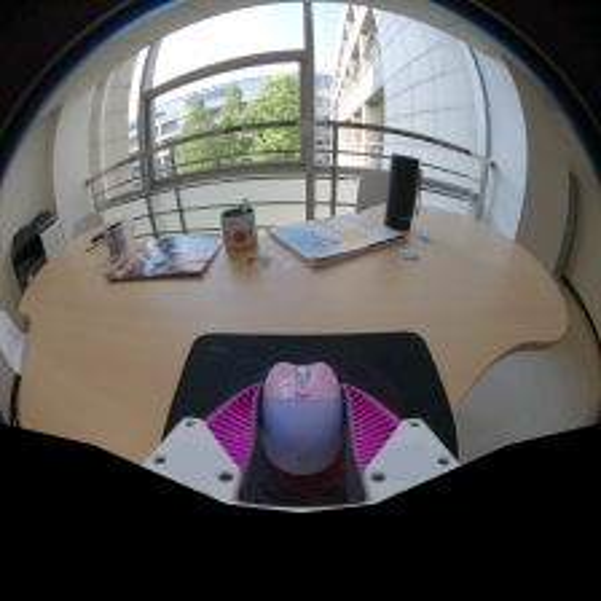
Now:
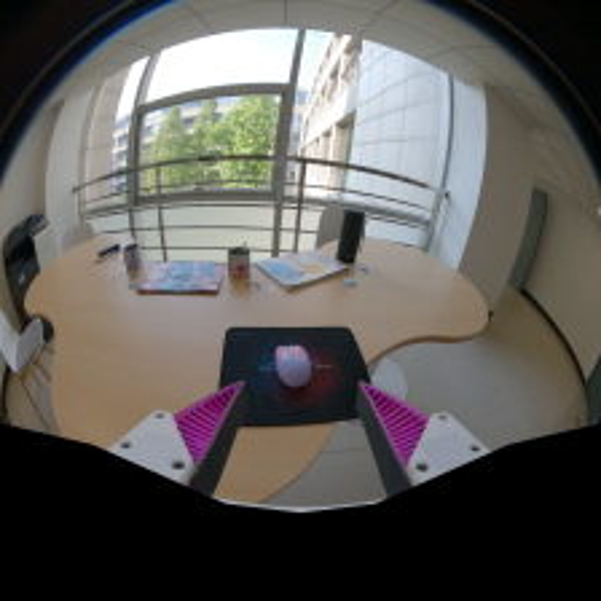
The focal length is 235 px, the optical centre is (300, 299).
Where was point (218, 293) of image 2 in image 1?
[204, 275]
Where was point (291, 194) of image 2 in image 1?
[323, 163]
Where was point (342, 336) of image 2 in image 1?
[409, 353]
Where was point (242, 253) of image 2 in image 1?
[241, 213]
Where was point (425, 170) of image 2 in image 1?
[466, 139]
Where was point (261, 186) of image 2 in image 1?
[288, 157]
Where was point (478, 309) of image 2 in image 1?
[556, 299]
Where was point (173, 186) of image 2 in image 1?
[189, 165]
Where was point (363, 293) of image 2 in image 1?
[431, 272]
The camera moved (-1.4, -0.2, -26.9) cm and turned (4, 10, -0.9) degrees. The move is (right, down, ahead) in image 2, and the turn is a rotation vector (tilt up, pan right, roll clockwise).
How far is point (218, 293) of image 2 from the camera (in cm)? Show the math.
Same point in image 1: (204, 275)
Lens distortion: too large to triangulate
Depth by eye ≈ 64.7 cm
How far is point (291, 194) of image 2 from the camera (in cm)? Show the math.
Same point in image 1: (323, 163)
Lens distortion: too large to triangulate
Depth by eye ≈ 187.8 cm
